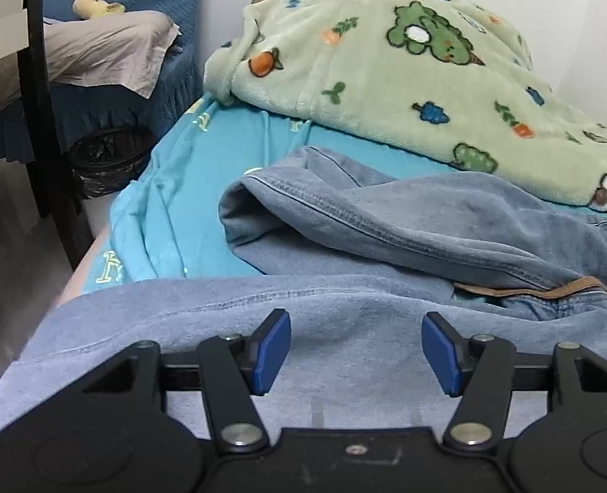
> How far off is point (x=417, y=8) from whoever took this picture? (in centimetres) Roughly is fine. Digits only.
64
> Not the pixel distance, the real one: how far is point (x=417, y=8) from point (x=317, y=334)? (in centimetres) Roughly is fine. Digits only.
69
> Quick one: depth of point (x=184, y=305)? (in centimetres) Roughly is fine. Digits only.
28
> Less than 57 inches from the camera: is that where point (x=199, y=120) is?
yes
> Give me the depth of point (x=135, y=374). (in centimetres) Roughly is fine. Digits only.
9
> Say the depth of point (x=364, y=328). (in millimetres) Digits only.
238
